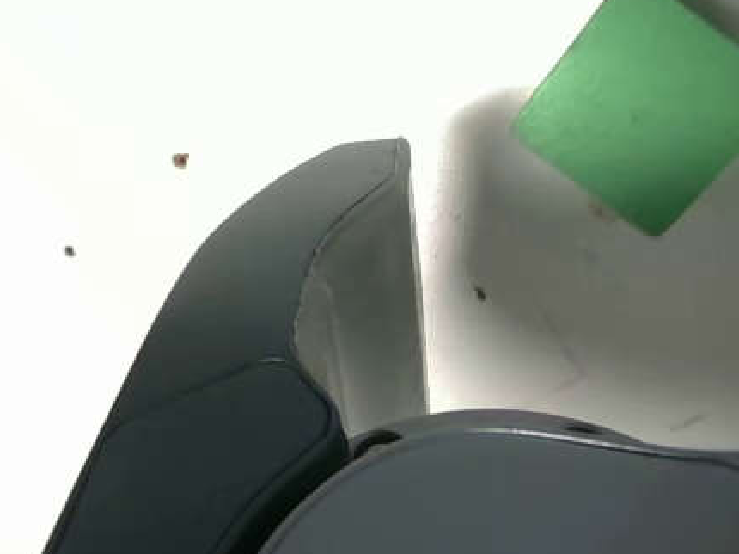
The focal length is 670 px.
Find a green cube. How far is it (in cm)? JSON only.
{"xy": [650, 105], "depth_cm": 14.0}
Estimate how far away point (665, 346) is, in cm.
18.8
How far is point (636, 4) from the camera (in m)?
0.135
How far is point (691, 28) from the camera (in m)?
0.134
